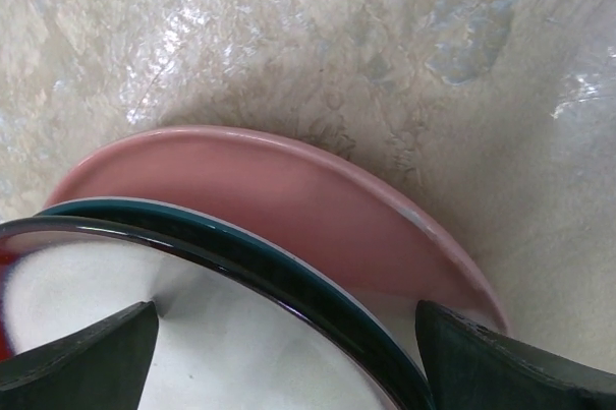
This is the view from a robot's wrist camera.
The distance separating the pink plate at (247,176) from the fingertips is 4.5 cm.
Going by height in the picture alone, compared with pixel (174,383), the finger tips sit higher.
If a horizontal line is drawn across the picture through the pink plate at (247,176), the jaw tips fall below it.
